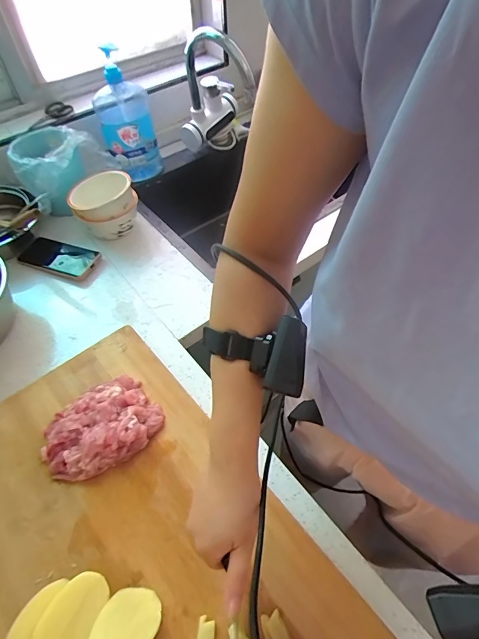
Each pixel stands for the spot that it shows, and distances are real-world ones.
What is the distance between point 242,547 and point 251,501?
0.124ft

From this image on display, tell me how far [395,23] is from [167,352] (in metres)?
0.529

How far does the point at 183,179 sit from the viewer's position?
0.925 m

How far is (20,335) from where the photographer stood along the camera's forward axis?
624 mm

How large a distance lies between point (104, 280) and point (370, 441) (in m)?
0.570

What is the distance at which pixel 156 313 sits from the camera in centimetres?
66.7

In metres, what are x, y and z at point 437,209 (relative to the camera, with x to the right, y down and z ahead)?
(0.096, -0.053, 0.178)

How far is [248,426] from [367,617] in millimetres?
264

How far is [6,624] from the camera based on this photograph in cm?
39.3

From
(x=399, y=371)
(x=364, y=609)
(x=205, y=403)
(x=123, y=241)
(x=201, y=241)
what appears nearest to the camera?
(x=399, y=371)

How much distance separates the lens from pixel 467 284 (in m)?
0.185

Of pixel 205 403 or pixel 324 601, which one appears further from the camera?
pixel 205 403

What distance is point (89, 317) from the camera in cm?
65.5

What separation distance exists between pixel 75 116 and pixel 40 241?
0.908 ft

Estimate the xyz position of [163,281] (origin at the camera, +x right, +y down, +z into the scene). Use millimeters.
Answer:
(-148, -74, 711)

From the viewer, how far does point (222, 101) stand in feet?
2.895

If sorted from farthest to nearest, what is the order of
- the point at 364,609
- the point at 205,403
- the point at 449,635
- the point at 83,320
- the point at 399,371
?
the point at 83,320, the point at 205,403, the point at 364,609, the point at 449,635, the point at 399,371

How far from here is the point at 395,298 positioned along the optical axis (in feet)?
0.709

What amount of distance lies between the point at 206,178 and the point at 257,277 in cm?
72.1

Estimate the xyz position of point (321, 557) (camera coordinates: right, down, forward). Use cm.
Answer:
(9.8, 28.4, 43.8)

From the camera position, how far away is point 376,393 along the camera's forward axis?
0.861 feet

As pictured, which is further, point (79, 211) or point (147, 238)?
point (147, 238)

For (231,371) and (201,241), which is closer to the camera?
(231,371)
